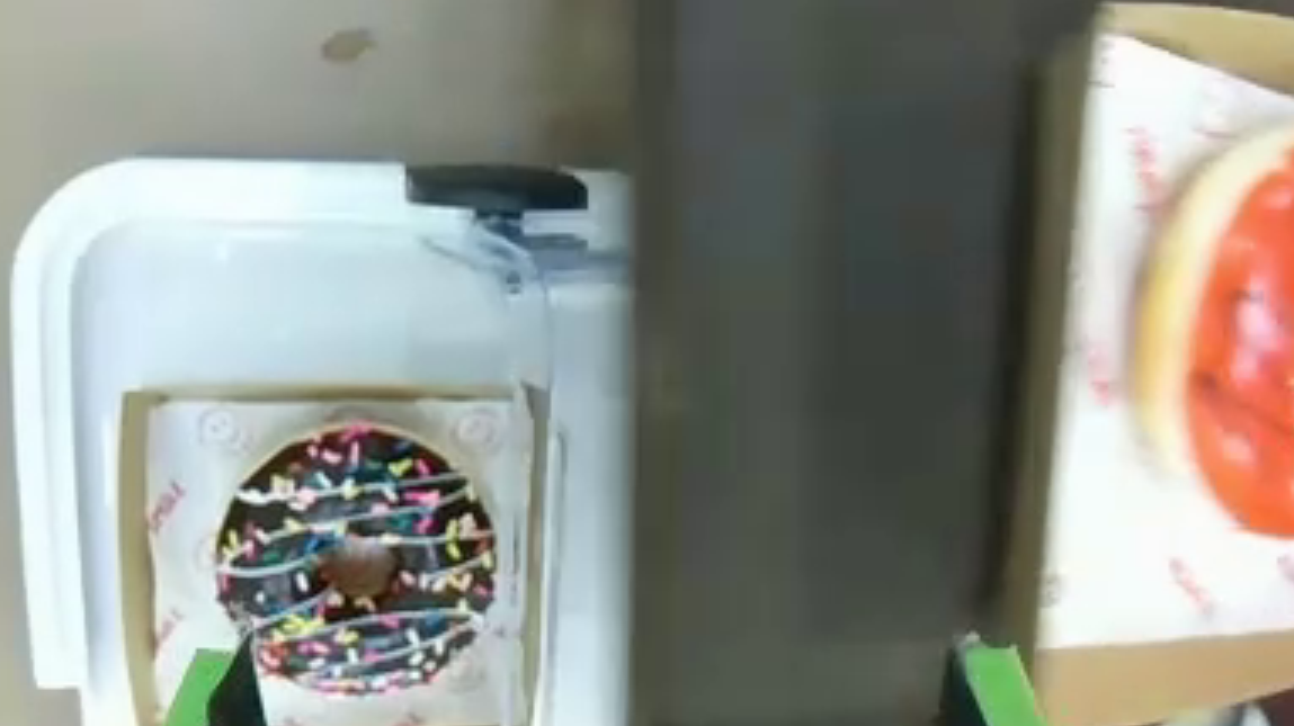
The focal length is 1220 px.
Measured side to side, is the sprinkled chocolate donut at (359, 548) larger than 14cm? No
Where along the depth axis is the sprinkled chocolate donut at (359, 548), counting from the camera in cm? 39
